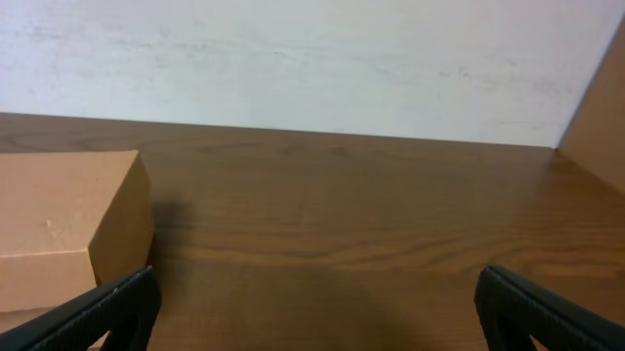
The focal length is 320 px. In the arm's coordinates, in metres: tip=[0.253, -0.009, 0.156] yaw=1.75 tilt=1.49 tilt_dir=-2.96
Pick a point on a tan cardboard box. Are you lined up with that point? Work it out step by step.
Tan cardboard box: at (76, 225)
Going straight down, the gripper lands: below the image
Offset right in the image ≈ -0.146 m
Offset up in the image ≈ 0.091 m
Image right, in the arm's axes = (cos(yaw), sin(yaw)) = (cos(1.75), sin(1.75)) = (-0.178, 0.984)
Image up, in the arm's axes = (-sin(yaw), cos(yaw)) = (-0.984, -0.178)
Move = offset right × image right + offset up × image up = -0.146 × (-0.178, 0.984) + 0.091 × (-0.984, -0.178) = (-0.064, -0.160) m
Goal = tip + move = (0.253, -0.009) + (-0.064, -0.160) = (0.189, -0.169) m
Distance to move = √((-0.064)² + (-0.160)²) = 0.172 m
Lined up (within 0.02 m)? 0.172 ≥ 0.02, so no
